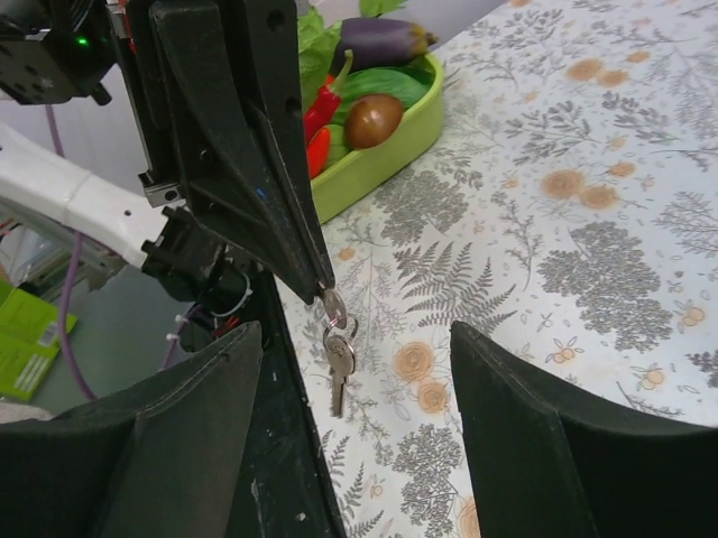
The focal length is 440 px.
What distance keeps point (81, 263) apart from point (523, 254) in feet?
2.691

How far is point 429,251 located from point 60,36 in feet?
1.178

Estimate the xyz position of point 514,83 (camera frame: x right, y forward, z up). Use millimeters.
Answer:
(202, 571, 249)

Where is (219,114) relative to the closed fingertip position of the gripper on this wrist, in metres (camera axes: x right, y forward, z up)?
(-0.052, 0.018, 0.080)

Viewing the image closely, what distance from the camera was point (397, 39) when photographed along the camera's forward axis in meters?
0.532

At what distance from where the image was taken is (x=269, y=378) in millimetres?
492

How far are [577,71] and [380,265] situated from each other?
1.113 ft

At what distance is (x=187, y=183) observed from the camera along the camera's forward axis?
0.661 feet

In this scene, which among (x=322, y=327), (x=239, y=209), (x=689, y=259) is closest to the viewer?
(x=239, y=209)

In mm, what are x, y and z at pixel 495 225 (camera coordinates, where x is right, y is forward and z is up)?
(142, 461, 50)

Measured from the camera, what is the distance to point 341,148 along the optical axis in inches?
20.41

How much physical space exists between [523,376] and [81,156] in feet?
2.577

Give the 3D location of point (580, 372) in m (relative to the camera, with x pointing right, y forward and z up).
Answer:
(0.174, 0.345, -0.078)

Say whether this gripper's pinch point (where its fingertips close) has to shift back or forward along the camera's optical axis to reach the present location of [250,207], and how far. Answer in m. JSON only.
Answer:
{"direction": "forward", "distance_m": 0.045}

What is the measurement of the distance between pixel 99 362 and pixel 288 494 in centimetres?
42.3

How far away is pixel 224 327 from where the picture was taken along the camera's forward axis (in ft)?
1.844

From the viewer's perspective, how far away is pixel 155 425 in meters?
0.072

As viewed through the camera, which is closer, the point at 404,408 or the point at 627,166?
the point at 404,408

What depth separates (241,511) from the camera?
1.353ft

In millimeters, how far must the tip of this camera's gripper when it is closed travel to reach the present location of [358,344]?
313

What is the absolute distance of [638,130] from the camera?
1.455ft

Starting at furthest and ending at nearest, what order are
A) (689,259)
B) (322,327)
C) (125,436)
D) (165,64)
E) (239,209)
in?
(322,327)
(689,259)
(239,209)
(165,64)
(125,436)

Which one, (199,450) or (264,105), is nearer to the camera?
(199,450)

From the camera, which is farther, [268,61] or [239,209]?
[239,209]

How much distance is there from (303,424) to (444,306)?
18.2 centimetres

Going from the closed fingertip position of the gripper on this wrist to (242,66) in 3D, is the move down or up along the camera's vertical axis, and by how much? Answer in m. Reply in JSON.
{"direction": "up", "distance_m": 0.102}

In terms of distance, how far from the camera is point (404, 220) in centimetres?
52.6
